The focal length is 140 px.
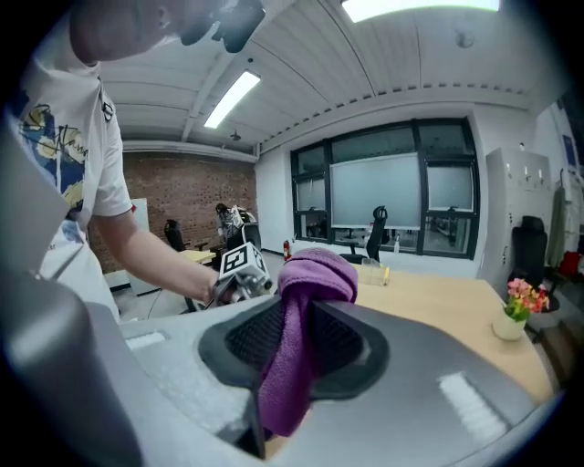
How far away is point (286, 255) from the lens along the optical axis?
293.4cm

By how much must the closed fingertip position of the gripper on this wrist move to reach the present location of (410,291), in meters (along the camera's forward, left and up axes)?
(0.398, -0.537, -0.227)

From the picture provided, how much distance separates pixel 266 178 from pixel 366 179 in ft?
7.229

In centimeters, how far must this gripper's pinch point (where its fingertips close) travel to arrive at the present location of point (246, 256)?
14.8

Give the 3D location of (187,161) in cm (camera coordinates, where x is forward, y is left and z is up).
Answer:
(220.0, 218.7, 140.2)

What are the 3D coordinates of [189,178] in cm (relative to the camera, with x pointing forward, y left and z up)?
(228.5, 214.6, 106.7)

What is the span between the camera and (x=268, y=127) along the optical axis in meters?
2.343

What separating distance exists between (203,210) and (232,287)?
304.5cm

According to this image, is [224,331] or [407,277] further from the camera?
[407,277]

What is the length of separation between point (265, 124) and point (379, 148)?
2.118 meters

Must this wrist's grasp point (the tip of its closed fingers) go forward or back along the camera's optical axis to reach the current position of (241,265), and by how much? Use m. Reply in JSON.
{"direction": "forward", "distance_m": 0.111}

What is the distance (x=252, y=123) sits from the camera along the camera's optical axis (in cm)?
213.8

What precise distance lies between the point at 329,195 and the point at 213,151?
8.227 feet

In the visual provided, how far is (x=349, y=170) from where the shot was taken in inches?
91.04

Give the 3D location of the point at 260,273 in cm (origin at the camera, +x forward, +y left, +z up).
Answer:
(24.0, 6.4, -7.6)

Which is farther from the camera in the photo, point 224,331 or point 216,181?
point 216,181

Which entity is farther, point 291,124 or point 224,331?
point 291,124

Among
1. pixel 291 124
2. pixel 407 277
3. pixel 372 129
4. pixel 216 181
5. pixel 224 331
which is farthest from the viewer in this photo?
pixel 216 181

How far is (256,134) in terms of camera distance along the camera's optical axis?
8.408ft

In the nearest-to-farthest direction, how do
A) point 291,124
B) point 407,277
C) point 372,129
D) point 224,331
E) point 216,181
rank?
point 224,331
point 407,277
point 372,129
point 291,124
point 216,181

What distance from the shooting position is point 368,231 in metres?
2.127

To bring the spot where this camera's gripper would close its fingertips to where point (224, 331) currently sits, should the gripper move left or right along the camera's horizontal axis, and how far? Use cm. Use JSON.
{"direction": "left", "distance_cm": 2.8}

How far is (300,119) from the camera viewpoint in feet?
7.070

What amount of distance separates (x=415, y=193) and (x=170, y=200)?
13.948 feet

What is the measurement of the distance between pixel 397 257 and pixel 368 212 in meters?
0.893

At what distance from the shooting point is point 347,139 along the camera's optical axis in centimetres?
225.4

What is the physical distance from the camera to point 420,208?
1.706 meters
